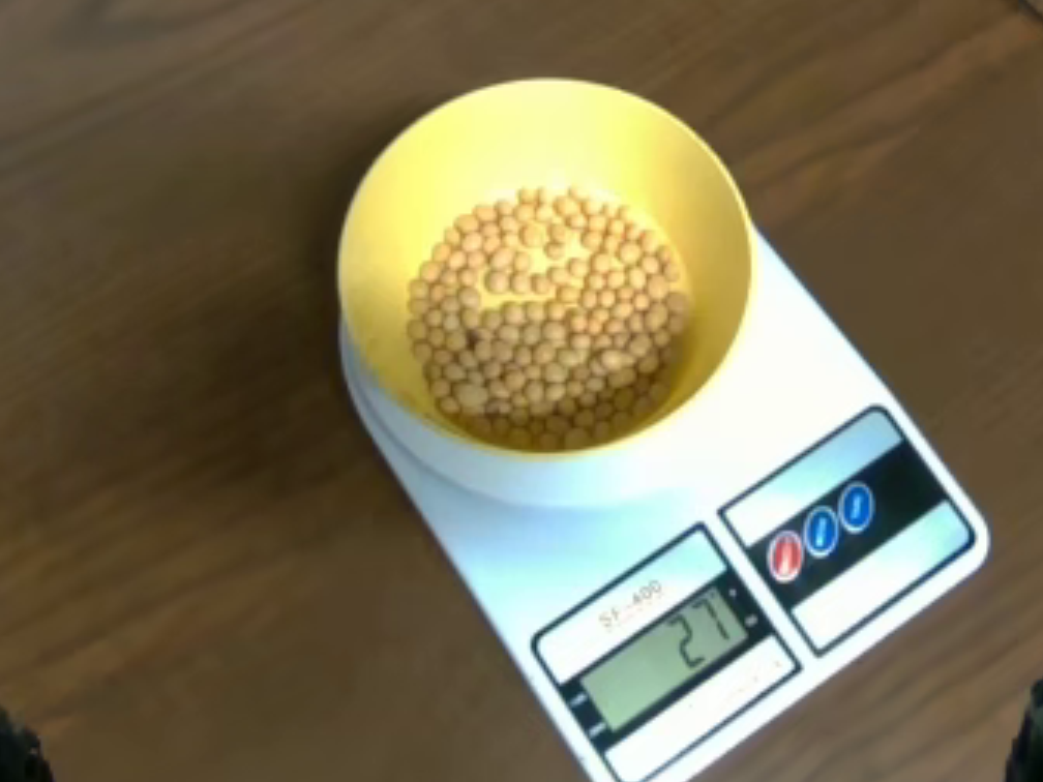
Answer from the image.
- the bowl width: 12 centimeters.
- the bowl camera range: 32 centimeters.
- the bowl seen at column 544, row 131 ↔ the white scale seen at column 684, row 603 distance: 16 centimeters.
